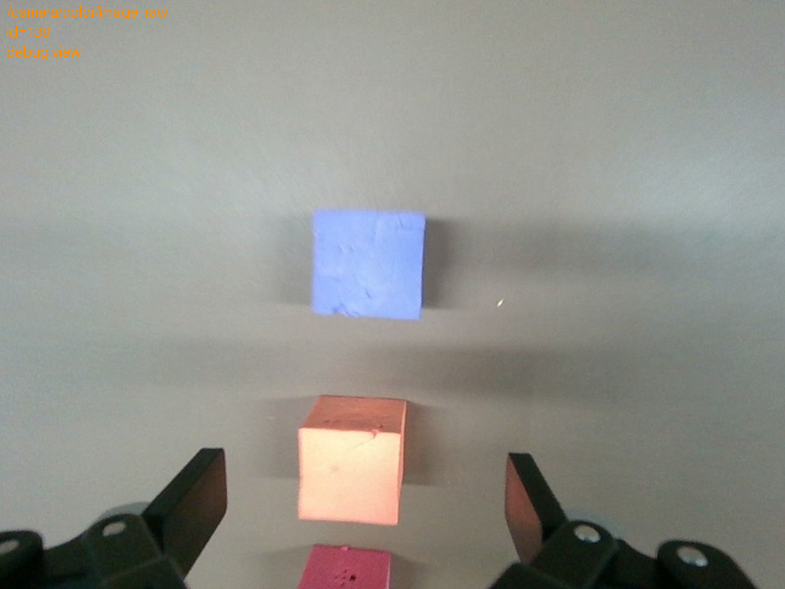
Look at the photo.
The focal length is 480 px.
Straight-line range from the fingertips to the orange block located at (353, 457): 126 mm.
